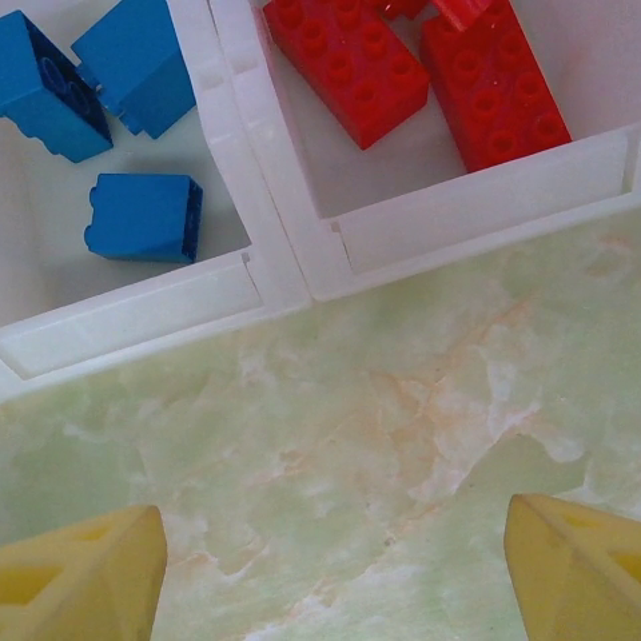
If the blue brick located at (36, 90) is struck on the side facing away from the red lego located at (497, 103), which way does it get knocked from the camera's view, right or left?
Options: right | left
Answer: right
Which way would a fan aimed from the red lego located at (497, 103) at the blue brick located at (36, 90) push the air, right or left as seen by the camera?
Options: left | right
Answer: left
